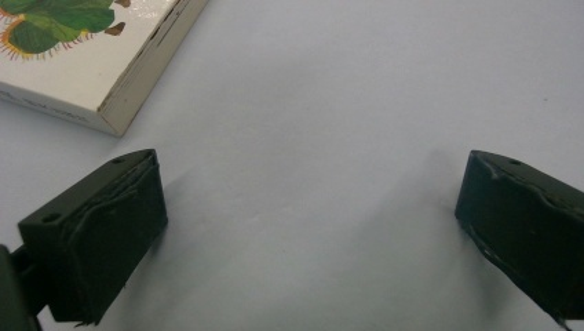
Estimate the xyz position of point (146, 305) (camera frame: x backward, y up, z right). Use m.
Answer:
(-0.086, -0.041, -0.042)

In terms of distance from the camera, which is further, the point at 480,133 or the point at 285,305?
the point at 480,133

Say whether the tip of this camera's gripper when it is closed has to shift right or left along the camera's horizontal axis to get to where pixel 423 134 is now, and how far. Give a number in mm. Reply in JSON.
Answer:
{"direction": "right", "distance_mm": 38}

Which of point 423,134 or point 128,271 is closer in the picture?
point 128,271

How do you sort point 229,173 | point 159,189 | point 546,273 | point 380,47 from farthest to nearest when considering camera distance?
1. point 380,47
2. point 229,173
3. point 159,189
4. point 546,273

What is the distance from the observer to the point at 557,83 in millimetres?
119

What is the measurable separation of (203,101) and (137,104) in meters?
0.023

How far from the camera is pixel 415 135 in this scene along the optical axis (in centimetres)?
10.9

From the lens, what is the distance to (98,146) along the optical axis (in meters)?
0.105

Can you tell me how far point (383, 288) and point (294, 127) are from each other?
0.061 metres

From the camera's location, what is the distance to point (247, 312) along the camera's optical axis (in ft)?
0.282

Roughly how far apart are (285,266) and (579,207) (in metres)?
0.070

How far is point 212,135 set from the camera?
108 mm

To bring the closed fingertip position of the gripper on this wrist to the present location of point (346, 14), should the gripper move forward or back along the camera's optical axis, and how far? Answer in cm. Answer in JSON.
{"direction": "forward", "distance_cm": 1.9}

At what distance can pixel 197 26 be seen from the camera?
0.418ft

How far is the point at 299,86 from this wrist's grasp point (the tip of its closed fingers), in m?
0.034

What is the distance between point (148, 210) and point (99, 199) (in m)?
0.016

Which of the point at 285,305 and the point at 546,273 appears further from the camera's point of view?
the point at 285,305

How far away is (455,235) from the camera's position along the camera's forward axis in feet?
0.312

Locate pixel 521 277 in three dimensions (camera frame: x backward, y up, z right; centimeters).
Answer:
(-6.8, -2.6, 5.2)

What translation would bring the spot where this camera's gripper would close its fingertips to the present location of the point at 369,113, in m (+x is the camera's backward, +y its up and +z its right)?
(0.000, 0.021, 0.019)

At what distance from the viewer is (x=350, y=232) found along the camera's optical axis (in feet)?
0.312

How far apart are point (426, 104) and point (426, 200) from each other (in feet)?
0.127

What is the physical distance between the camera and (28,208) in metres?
0.097

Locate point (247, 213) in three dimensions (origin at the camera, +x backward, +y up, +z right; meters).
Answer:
(-0.097, -0.015, -0.015)

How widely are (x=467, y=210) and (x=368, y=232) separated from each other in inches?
1.14

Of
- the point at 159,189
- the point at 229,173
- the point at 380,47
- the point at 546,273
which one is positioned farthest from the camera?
the point at 380,47
